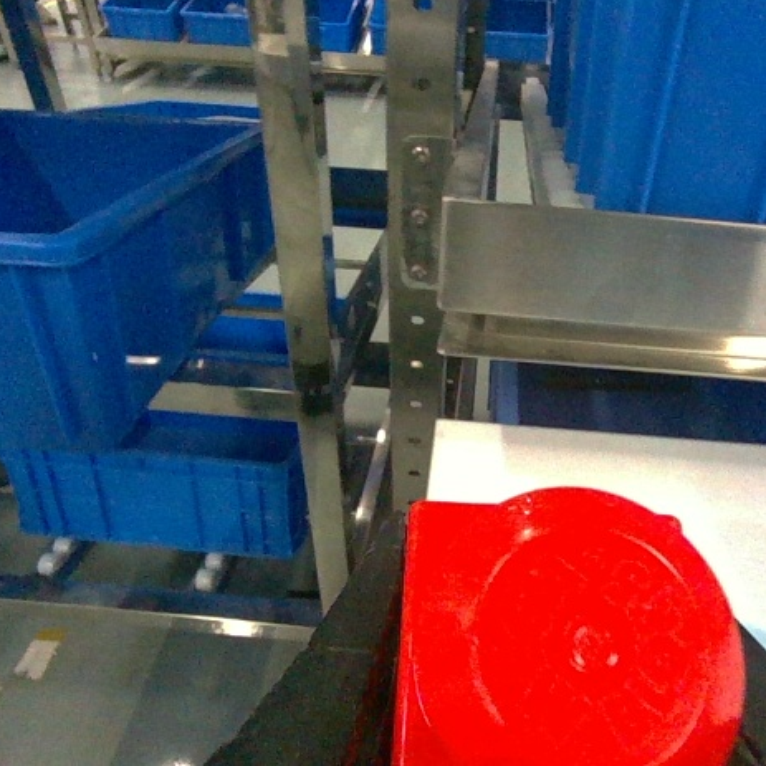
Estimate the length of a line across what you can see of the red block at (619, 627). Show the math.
Actual size ≈ 3.2 cm
Opposite edges: (401, 627), (737, 627)
Size in the image = 737 - 401 = 336 px
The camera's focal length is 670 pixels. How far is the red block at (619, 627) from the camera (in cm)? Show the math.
Distance = focal length · actual size / size in the image = 670 · 3.2 / 336 = 6.4 cm
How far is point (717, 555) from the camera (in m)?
0.399
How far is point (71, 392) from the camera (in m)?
0.457
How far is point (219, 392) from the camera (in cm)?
60.8
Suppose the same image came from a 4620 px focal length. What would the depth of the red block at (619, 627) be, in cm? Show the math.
Distance = focal length · actual size / size in the image = 4620 · 3.2 / 336 = 44.0 cm
